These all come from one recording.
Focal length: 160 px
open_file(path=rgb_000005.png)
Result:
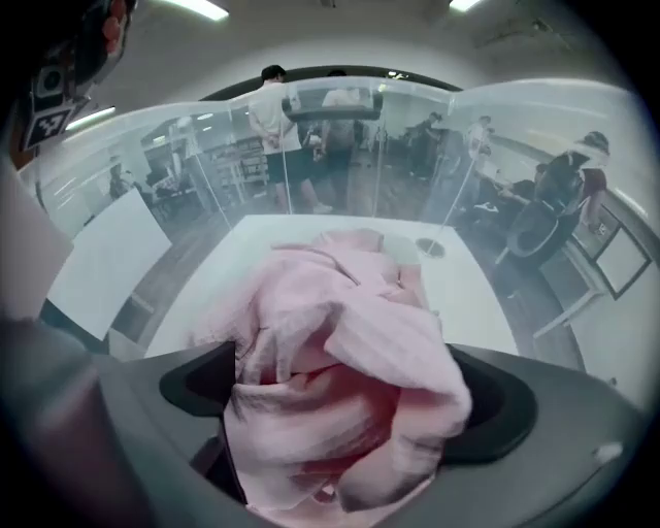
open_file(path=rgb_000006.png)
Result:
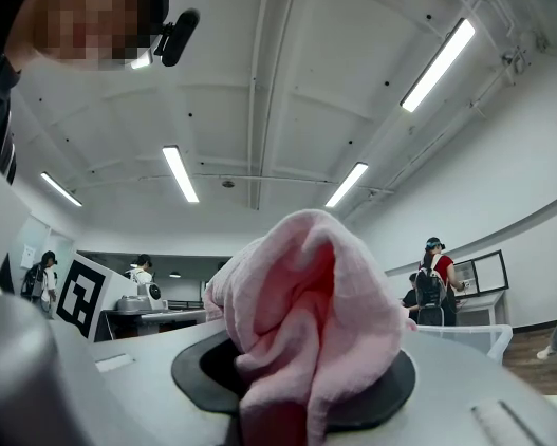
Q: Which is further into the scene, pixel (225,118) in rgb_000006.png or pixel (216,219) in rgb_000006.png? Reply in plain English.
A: pixel (216,219) in rgb_000006.png
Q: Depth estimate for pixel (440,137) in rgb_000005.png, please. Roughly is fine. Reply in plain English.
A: 25 centimeters, roughly.
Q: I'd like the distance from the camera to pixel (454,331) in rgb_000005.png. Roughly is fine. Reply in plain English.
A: Its depth is about 22 centimeters.
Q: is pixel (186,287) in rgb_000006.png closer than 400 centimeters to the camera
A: no
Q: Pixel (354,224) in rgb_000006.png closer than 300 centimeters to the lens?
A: no
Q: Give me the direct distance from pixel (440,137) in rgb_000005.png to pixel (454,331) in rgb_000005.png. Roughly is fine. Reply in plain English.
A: Around 41 centimeters, point to point.
